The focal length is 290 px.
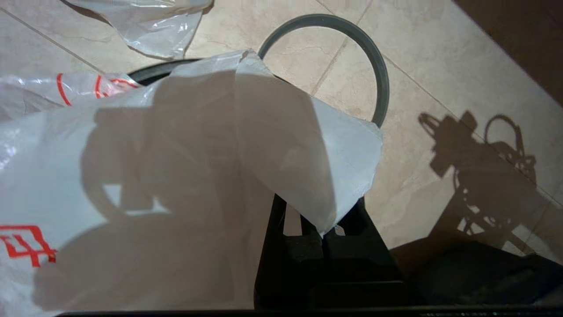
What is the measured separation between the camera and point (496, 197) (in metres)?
0.612

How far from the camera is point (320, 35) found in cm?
49.6

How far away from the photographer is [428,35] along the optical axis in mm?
543

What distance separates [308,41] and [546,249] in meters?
0.716

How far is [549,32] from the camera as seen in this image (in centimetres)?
60.3

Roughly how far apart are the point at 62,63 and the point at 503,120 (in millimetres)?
799

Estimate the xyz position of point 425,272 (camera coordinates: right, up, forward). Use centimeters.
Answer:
(27.7, -21.1, 54.6)

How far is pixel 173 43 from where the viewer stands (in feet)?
1.400

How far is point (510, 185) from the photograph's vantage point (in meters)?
0.618

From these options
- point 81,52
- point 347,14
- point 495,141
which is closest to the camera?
point 81,52

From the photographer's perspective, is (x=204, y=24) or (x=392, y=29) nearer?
(x=204, y=24)

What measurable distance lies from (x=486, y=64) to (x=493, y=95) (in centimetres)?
6.6

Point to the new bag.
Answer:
[176,176]

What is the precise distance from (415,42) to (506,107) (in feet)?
0.820

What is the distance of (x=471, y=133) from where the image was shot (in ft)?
1.917

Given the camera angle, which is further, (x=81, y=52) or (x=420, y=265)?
(x=420, y=265)

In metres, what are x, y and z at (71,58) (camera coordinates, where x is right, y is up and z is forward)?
(-0.293, 0.145, 0.405)

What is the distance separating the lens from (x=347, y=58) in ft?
1.677
